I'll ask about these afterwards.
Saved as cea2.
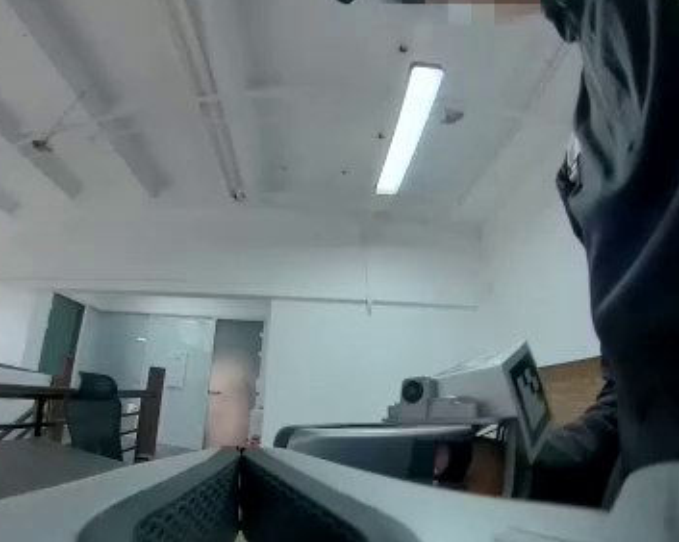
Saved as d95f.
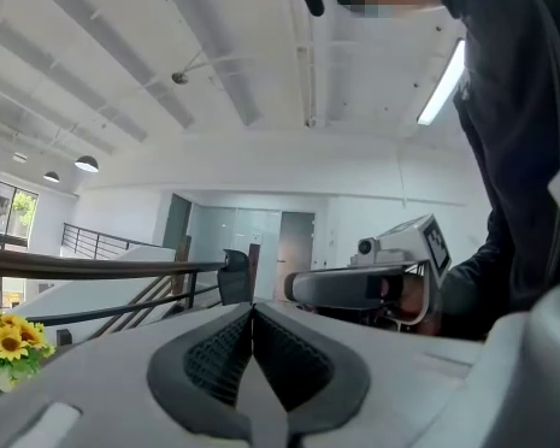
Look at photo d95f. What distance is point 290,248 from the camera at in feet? roughly 15.4 ft
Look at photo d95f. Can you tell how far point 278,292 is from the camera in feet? roughly 14.9 ft
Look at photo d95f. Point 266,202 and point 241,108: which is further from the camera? point 266,202
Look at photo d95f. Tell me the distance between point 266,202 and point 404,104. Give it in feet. roughly 11.5 ft
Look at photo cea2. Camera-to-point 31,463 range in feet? roughly 1.9 ft
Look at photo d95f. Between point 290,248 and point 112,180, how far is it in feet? roughly 16.9 ft
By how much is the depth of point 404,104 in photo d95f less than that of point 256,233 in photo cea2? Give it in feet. 3.6 ft
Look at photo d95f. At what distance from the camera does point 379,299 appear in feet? roughly 0.5 ft
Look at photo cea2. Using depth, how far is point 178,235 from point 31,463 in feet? roughly 9.9 ft
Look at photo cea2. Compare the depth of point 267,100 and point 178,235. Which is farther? point 178,235
